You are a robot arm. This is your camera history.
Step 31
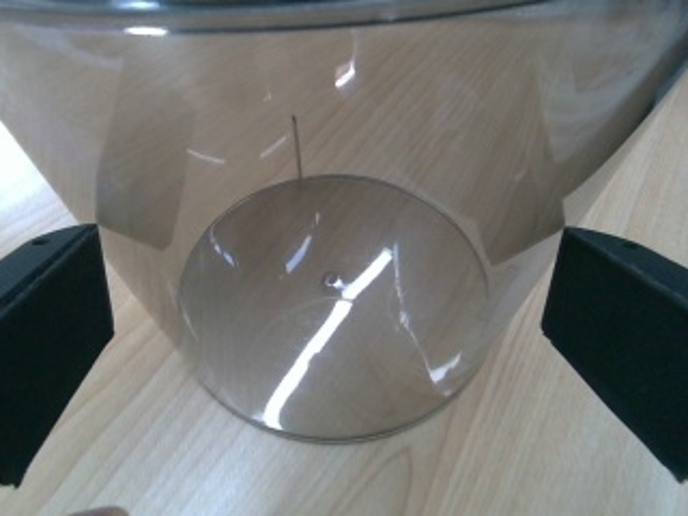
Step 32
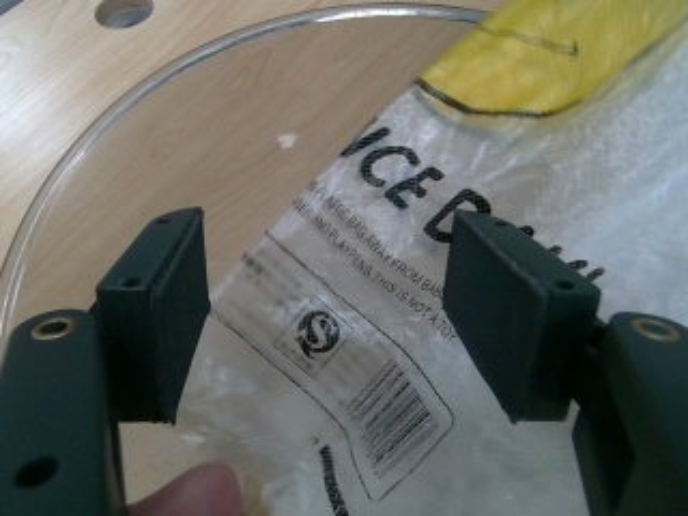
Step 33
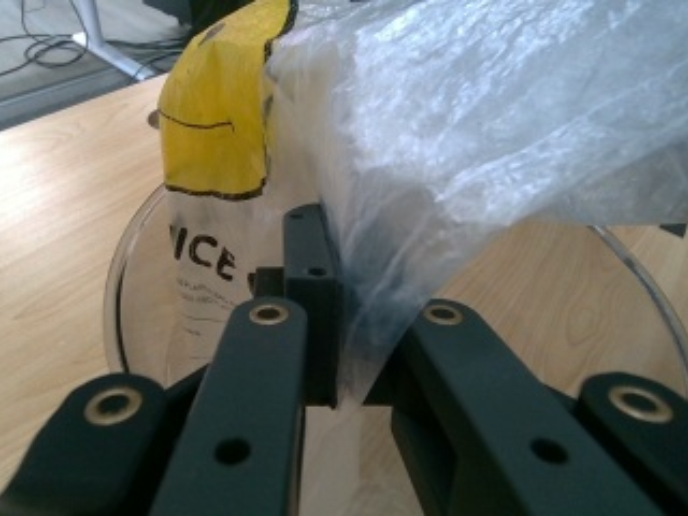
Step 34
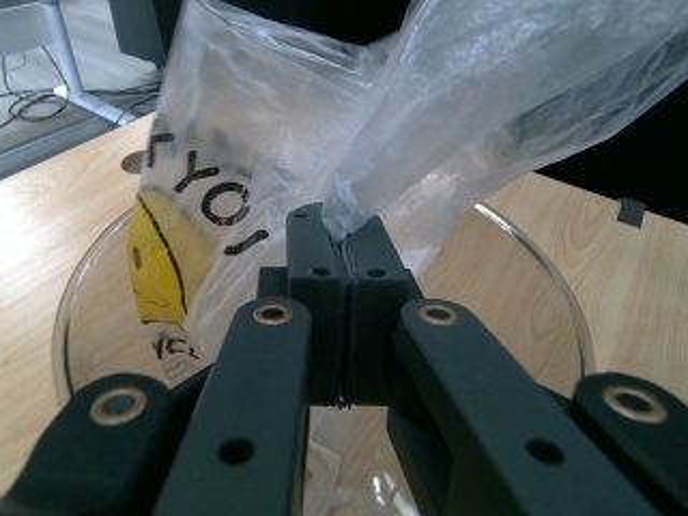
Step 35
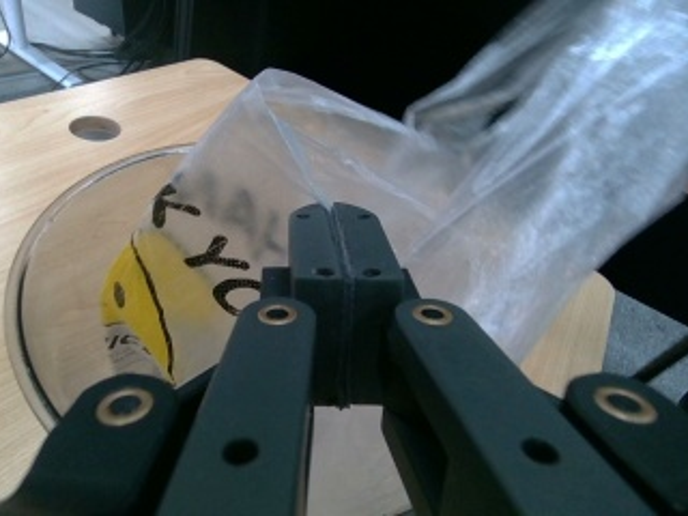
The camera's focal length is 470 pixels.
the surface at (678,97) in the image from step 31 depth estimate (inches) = 11.9
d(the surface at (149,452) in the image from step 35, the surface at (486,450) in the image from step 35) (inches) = 1.5
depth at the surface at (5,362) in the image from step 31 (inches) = 2.3
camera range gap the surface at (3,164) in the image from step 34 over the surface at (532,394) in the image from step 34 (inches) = 55.8
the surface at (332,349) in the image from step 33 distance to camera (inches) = 3.4
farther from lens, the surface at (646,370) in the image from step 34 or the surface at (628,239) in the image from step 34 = surface at (628,239) in the image from step 34
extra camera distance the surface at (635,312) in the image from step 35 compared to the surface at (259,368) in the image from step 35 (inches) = 60.9
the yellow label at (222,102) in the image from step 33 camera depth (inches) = 5.0
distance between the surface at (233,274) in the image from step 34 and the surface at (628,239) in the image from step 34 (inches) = 16.9
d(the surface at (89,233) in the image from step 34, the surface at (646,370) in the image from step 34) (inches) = 17.6
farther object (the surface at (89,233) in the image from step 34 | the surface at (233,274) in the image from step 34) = surface at (89,233) in the image from step 34
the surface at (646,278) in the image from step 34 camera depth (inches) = 16.4
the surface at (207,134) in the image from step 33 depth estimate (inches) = 5.3
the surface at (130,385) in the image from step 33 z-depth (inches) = 2.4
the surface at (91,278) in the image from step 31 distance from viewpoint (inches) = 3.2
